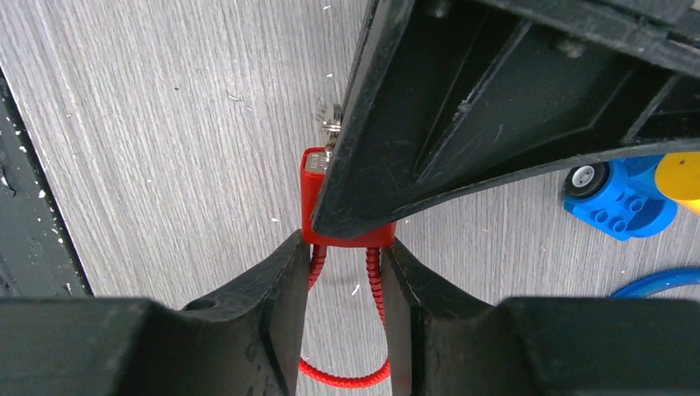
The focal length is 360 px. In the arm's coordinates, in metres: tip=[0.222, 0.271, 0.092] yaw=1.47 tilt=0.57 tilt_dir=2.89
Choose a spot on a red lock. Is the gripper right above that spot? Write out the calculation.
Red lock: at (377, 238)
Spot straight below the gripper: (334, 186)
Error right in the picture: about 0.010 m
Error up in the picture: about 0.011 m, after correcting for the viewing angle (in raw pixels, the point is below the landing spot)
Picture right, in the arm's axes = (cos(yaw), sin(yaw)) = (cos(1.47), sin(1.47)) = (0.101, 0.995)
Picture up, in the arm's axes = (-sin(yaw), cos(yaw)) = (-0.995, 0.101)
Move = error right * picture right + error up * picture up = 0.010 * (0.101, 0.995) + 0.011 * (-0.995, 0.101) = (-0.010, 0.011) m
Goal = tip + move = (0.222, 0.271) + (-0.010, 0.011) = (0.212, 0.282) m
Distance to move = sqrt((-0.010)^2 + 0.011^2) = 0.015 m
Lined up (within 0.02 m)? 0.015 < 0.02, so yes
